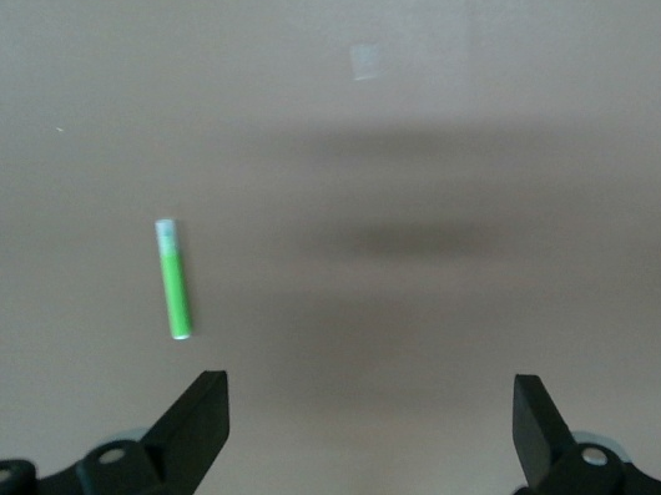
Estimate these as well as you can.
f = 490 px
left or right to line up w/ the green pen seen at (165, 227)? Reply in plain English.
Left, judging by the image.
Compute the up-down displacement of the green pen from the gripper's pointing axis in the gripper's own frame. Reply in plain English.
Shift 0.7 centimetres up to line up.
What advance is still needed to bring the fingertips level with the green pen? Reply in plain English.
It's 32.4 centimetres.
